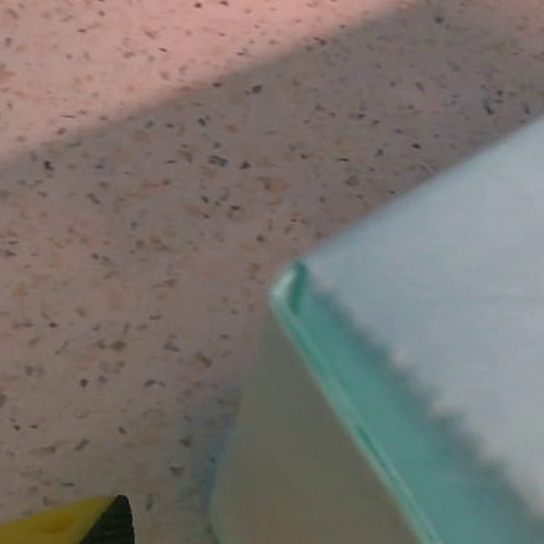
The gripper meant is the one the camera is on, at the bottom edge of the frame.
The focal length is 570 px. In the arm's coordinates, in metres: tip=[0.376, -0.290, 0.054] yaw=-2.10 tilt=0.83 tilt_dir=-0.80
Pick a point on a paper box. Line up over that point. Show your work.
Paper box: pixel (488, 408)
Going straight down, the gripper lands at: (241, 524)
Error right in the picture ≈ 0.008 m
Error up in the picture ≈ 0.013 m
Picture right, in the arm's axes = (cos(yaw), sin(yaw)) = (cos(-2.10), sin(-2.10)) = (-0.505, -0.863)
Picture up, in the arm's axes = (-sin(yaw), cos(yaw)) = (0.863, -0.505)
Move = error right × picture right + error up × picture up = 0.008 × (-0.505, -0.863) + 0.013 × (0.863, -0.505) = (0.007, -0.013) m
New position = tip + move = (0.376, -0.290) + (0.007, -0.013) = (0.383, -0.303) m
Length of the move = √(0.007² + (-0.013)²) = 0.015 m
Lined up before moving (within 0.02 m)? 0.015 < 0.02, so yes
